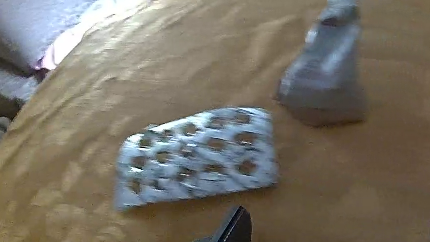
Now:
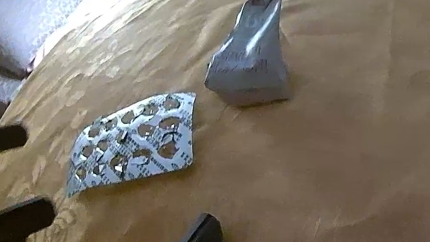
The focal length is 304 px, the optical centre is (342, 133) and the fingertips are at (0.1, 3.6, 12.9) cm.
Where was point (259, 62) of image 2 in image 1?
[340, 83]
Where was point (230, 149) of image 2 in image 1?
[313, 168]
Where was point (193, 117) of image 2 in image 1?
[273, 134]
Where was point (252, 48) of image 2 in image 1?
[332, 68]
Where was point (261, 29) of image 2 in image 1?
[338, 50]
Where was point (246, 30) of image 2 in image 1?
[320, 50]
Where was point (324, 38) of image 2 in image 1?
[382, 61]
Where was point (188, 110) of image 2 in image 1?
[265, 127]
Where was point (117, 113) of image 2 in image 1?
[173, 123]
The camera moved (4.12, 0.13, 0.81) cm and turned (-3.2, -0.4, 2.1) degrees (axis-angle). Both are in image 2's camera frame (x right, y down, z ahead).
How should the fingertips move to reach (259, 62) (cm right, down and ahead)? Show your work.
Match in image 1: (340, 83)
Lens distortion: small
Corrected for the turn = (340, 83) rotated by (3.2, 0.4, -2.1) degrees = (340, 65)
Parallax in x = 340 − 259 = 81 px
Pixels from centre = 340 − 342 = -2 px
Depth = (focal length × move right − pixels from centre × move ahead) ÷ parallax = (304 × 4.12 − (-2) × 0.81) ÷ 81 = (1252.48 − (-1.62)) ÷ 81 = 1254.1 ÷ 81 = 15.5 cm
Right of the camera ≈ -4.4 cm
Down from the camera ≈ -3.8 cm
Offset = (right, down, depth) − fingertips = (-4.4, -3.8, 15.5) − (0.1, 3.6, 12.9) = (-4.5, -7.4, 2.6) cm
Is that point where the fingertips would close? no
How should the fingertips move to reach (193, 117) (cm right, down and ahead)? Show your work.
Match in image 1: (273, 134)
Lens distortion: too large to triangulate
Estimated depth ≈ 15.3 cm
Right of the camera ≈ -8.2 cm
Down from the camera ≈ -0.9 cm
Offset = (right, down, depth) − fingertips = (-8.2, -0.9, 15.3) − (0.1, 3.6, 12.9) = (-8.3, -4.5, 2.4) cm
Is that point where the fingertips would close? no
